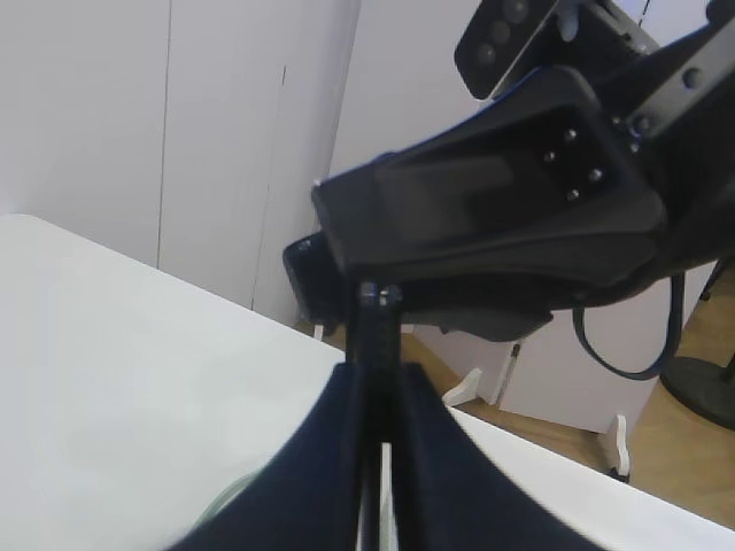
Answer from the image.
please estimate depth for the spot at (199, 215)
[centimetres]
approximately 129.7 centimetres
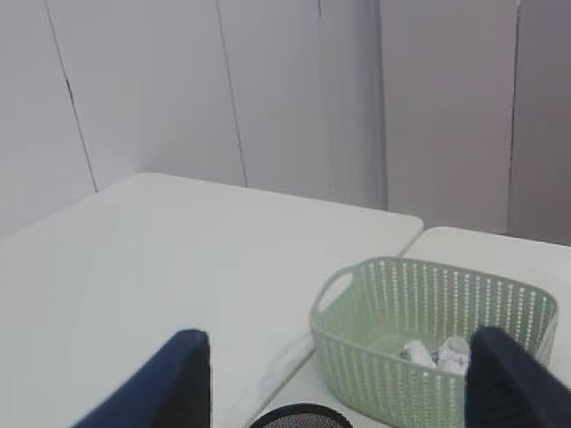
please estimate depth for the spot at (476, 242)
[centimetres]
approximately 87.9 centimetres
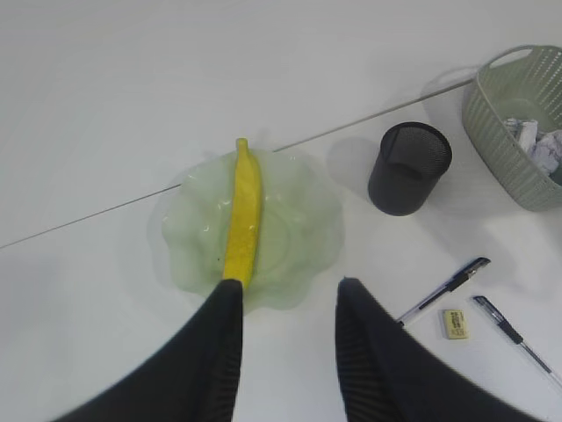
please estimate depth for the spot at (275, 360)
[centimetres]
approximately 51.2 centimetres
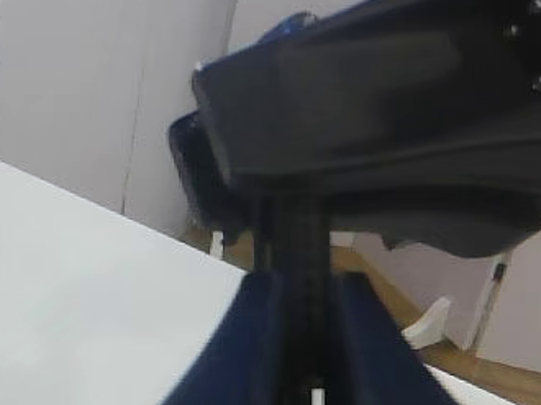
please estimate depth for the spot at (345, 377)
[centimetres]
approximately 9.1 centimetres
